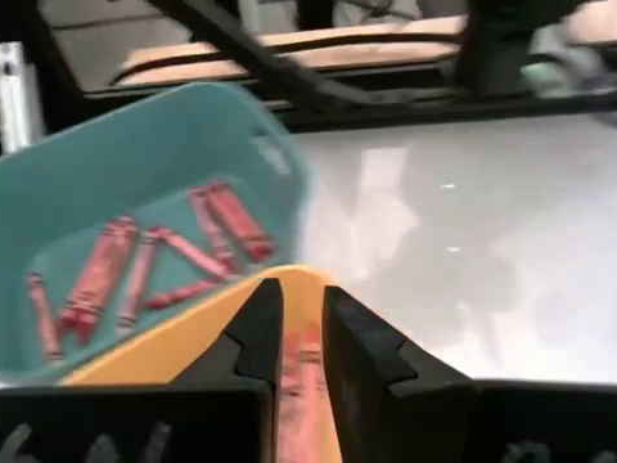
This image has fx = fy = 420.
If this photo were printed and then turned round through a half circle, which side would the red crayon at x=48, y=338 be on, left or right?
Right

Relative to the gripper in the camera image, which side does the red crayon at x=48, y=338 leave unoccupied, left or right?
Right

